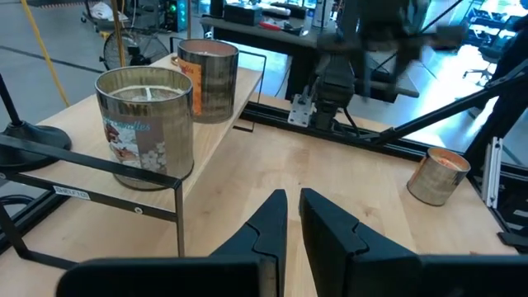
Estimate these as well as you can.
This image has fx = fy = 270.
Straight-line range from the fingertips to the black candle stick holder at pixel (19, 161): 10 inches.
